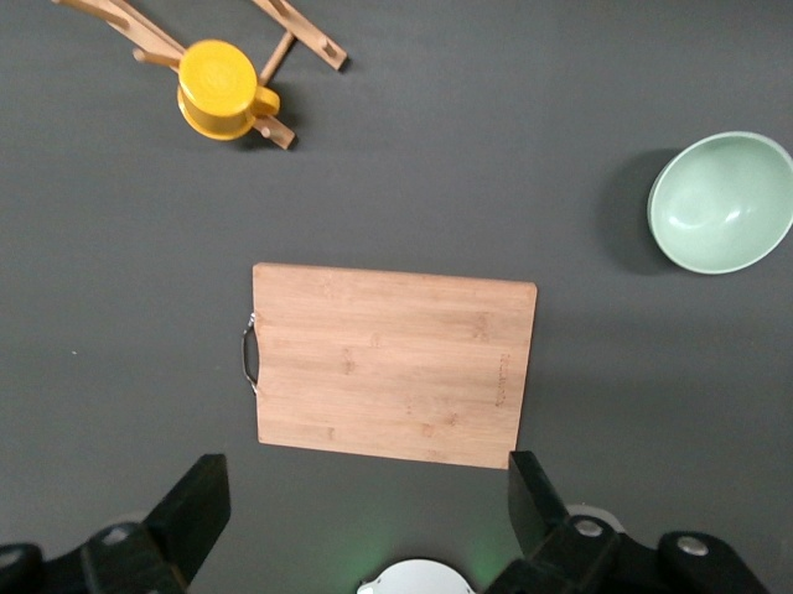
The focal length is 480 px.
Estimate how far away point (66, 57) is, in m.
0.538
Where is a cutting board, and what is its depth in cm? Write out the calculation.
Pixel: (403, 365)
Opposite edges: (259, 355), (525, 376)
Span in the image = √((525 − 259)² + (376 − 355)²) = 267 px
True span ≈ 32.5 cm
Depth = focal length × true span / span in the image = 480 × 32.5 / 267 = 58.4 cm
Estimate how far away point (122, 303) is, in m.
0.609
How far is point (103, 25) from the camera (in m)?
0.526
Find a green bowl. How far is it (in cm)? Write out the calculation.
Pixel: (720, 209)
Opposite edges: (720, 134), (720, 272)
Span in the image = 272 − 134 = 138 px
True span ≈ 13.5 cm
Depth = focal length × true span / span in the image = 480 × 13.5 / 138 = 47.0 cm
